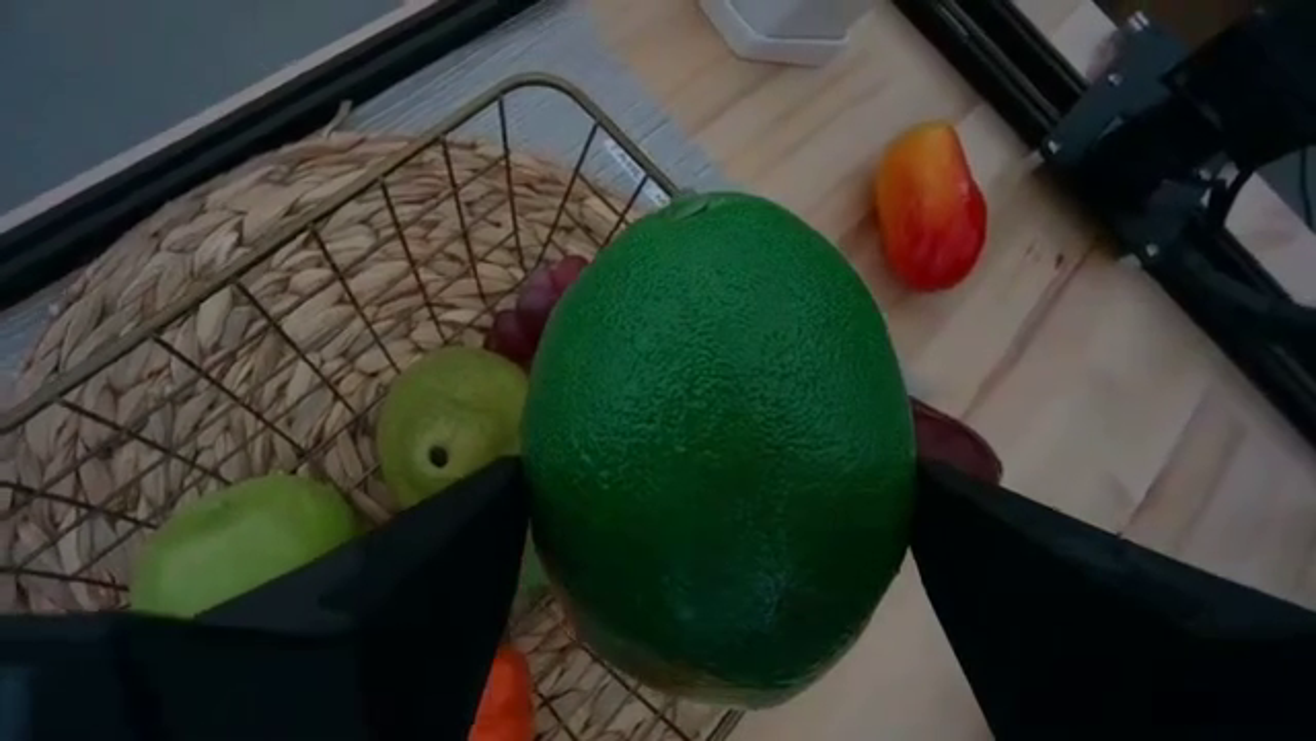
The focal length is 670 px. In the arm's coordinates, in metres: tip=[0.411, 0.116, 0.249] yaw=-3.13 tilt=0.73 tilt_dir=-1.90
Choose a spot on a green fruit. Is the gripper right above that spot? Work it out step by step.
Green fruit: at (720, 425)
Spot straight below the gripper: (723, 492)
Gap right in the image ~ -0.010 m
Gap up in the image ~ 0.005 m
Image right, in the arm's axes = (cos(yaw), sin(yaw)) = (cos(-3.13), sin(-3.13)) = (-1.000, -0.012)
Image up, in the arm's axes = (-sin(yaw), cos(yaw)) = (0.012, -1.000)
Move = gap right * image right + gap up * image up = -0.010 * (-1.000, -0.012) + 0.005 * (0.012, -1.000) = (0.010, -0.005) m
New position = tip + move = (0.411, 0.116) + (0.010, -0.005) = (0.421, 0.111) m
Distance to move = sqrt(0.010**2 + (-0.005)**2) = 0.011 m
Lined up (within 0.02 m)? 0.011 < 0.02, so yes
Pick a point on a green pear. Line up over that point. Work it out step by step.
Green pear: at (449, 414)
Spot straight below the gripper: (723, 492)
Gap right in the image ~ -0.050 m
Gap up in the image ~ 0.052 m
Image right, in the arm's axes = (cos(yaw), sin(yaw)) = (cos(-3.13), sin(-3.13)) = (-1.000, -0.012)
Image up, in the arm's axes = (-sin(yaw), cos(yaw)) = (0.012, -1.000)
Move = gap right * image right + gap up * image up = -0.050 * (-1.000, -0.012) + 0.052 * (0.012, -1.000) = (0.051, -0.051) m
New position = tip + move = (0.411, 0.116) + (0.051, -0.051) = (0.462, 0.065) m
Distance to move = sqrt(0.051**2 + (-0.051)**2) = 0.072 m
Lined up to begin with (within 0.02 m)? 0.072 >= 0.02, so no
